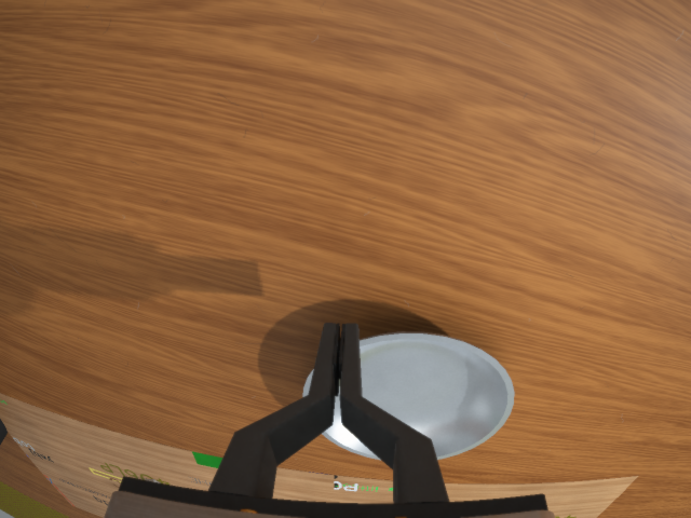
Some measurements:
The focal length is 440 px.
- pixel (x=351, y=161) vs pixel (x=540, y=379) farther: pixel (x=540, y=379)
- the bowl at (x=430, y=390) depth estimate (cm): 20.0
- camera proximity pixel (x=268, y=109) vs pixel (x=315, y=261): pixel (x=268, y=109)
- closest between pixel (x=391, y=398) and pixel (x=156, y=245): pixel (x=156, y=245)
- camera depth of pixel (x=638, y=201) (cm): 13.9
- 3D distance between pixel (x=156, y=245) and the bowl at (x=430, y=390) (cm): 14.0
- distance between pixel (x=351, y=161) and pixel (x=638, y=201) (cm): 10.9
- 3D distance between pixel (x=391, y=398) and pixel (x=315, y=261) (cm): 8.3
